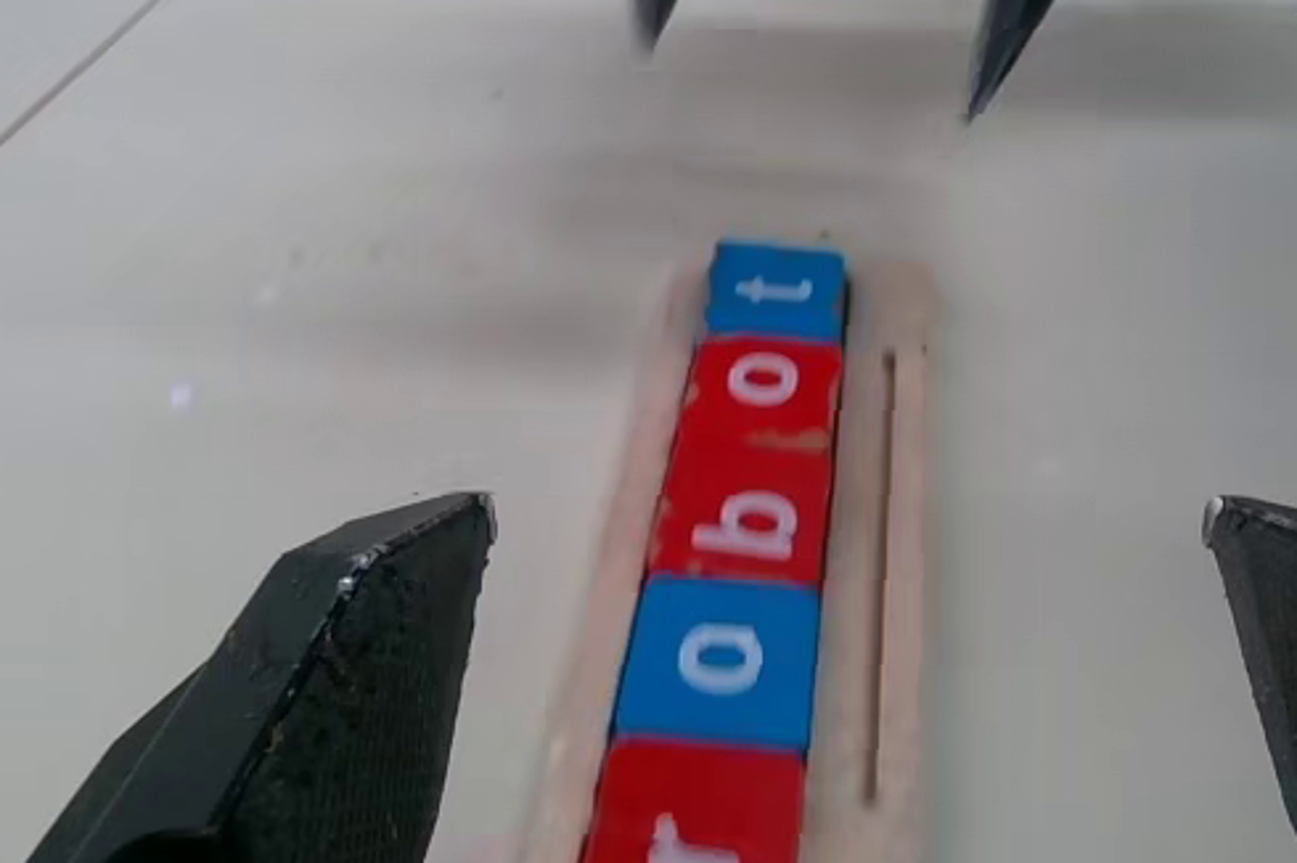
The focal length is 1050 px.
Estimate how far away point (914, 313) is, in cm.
24.0
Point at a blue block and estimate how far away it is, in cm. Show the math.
Location: (718, 671)
Endpoints: (629, 652), (813, 671)
Apparent size = sqrt((813 - 629)^2 + (671 - 652)^2) = 185 px
Physical size: about 3.1 cm
Distance = focal length * physical size / apparent size = 1050 * 3.1 / 185 = 17.6 cm
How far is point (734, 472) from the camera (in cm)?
19.9
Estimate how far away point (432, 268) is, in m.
0.248
